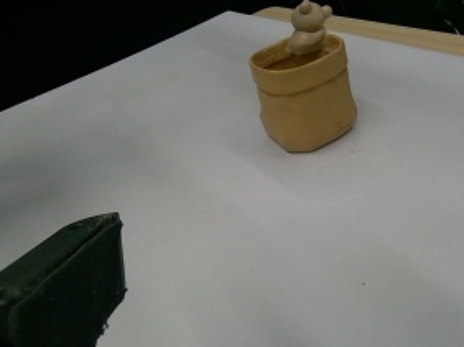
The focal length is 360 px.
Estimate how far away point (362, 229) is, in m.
0.239
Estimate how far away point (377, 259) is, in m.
0.220
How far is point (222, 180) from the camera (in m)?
0.308
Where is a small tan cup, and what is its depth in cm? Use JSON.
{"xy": [303, 87], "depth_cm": 27.1}
